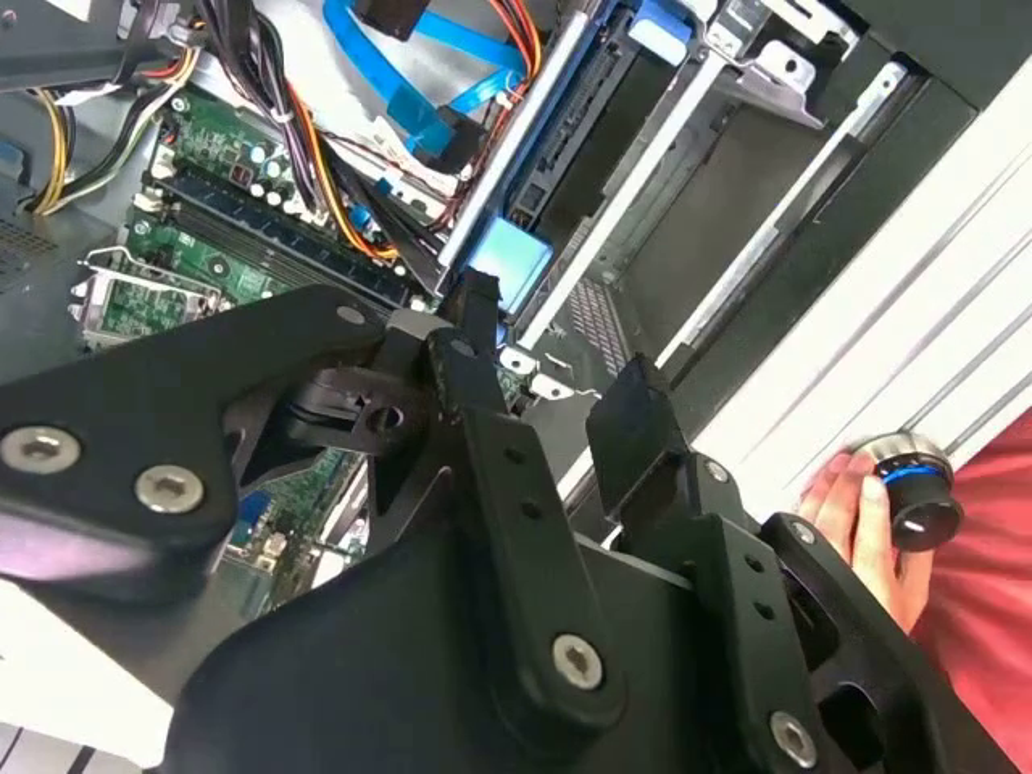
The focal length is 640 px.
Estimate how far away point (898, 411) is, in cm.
42.5
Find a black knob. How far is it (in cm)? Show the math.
Position in the image: (915, 505)
Endpoints: (892, 433), (940, 546)
Span in pixels = √((940 − 892)² + (546 − 433)²) = 123 px
True span ≈ 7.6 cm
Depth = focal length × true span / span in pixels = 640 × 7.6 / 123 = 39.5 cm
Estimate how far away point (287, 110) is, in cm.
26.3
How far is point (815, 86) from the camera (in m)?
0.178
